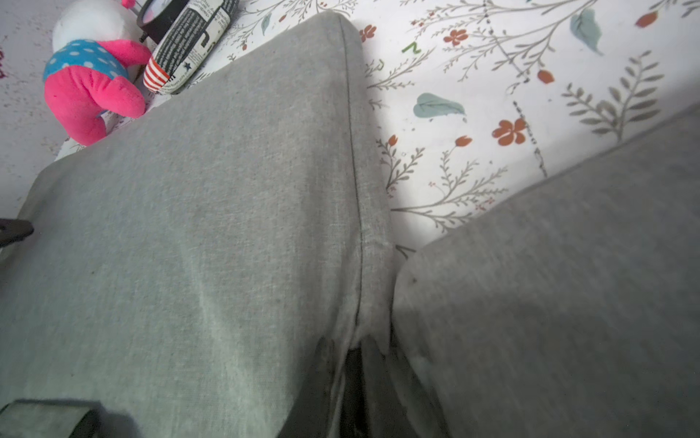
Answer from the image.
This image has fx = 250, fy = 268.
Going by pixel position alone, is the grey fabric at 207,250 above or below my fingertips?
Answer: above
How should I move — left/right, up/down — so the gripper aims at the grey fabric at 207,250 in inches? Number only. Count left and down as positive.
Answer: +2.9, -0.6
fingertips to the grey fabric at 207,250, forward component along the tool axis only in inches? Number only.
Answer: 1.8
